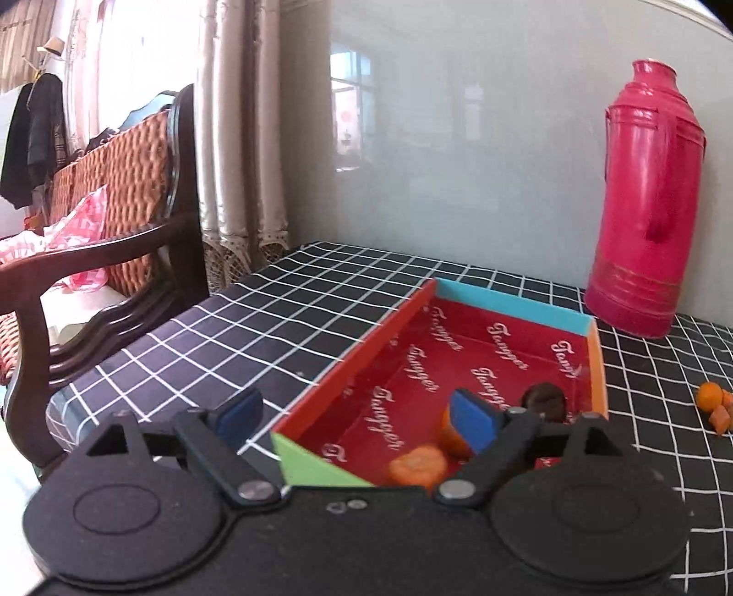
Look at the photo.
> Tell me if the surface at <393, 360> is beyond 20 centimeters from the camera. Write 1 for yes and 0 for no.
1
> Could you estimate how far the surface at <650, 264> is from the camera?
29.3 centimeters
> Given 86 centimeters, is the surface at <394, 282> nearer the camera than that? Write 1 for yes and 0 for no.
1
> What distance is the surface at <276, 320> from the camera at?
37.8 centimeters
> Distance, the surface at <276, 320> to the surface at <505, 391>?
25.1 centimeters
